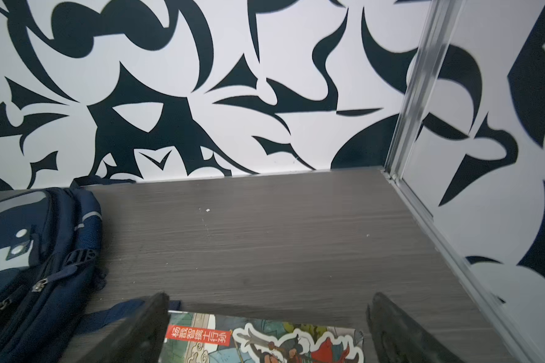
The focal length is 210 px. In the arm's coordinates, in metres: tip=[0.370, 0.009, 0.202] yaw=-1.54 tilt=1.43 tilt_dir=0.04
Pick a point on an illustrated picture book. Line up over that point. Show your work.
Illustrated picture book: pixel (262, 343)
Spot straight below the gripper: below the picture
Error right in the picture ≈ -0.024 m
Error up in the picture ≈ 0.044 m
Picture right, in the arm's axes = (cos(yaw), sin(yaw)) = (cos(-1.54), sin(-1.54)) = (0.031, -1.000)
Picture up, in the arm's axes = (-sin(yaw), cos(yaw)) = (1.000, 0.031)
Move = error right * picture right + error up * picture up = -0.024 * (0.031, -1.000) + 0.044 * (1.000, 0.031) = (0.043, 0.025) m
Target = tip + move = (0.370, 0.009) + (0.043, 0.025) = (0.413, 0.034) m
Distance to move = sqrt(0.043^2 + 0.025^2) = 0.050 m
Lined up already (within 0.02 m)? 0.050 >= 0.02, so no
